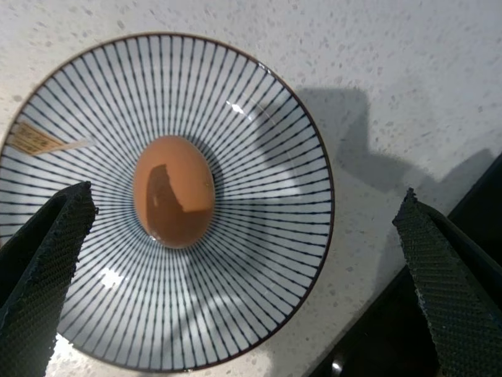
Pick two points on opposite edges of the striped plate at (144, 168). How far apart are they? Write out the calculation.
Physical size ≈ 18.2 cm
Edge pixels: (67, 60), (267, 338)
Size in the image = √((267 − 67)² + (338 − 60)²) = 342 px
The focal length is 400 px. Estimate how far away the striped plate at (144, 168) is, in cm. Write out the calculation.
Depth = focal length × physical size / size in the image = 400 × 18.2 / 342 = 21.3 cm
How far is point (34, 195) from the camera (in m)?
0.217
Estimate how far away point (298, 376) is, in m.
0.238
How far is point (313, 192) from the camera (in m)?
0.231
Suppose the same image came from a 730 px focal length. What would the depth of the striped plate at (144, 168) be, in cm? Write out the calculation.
Depth = focal length × physical size / size in the image = 730 × 18.2 / 342 = 38.8 cm
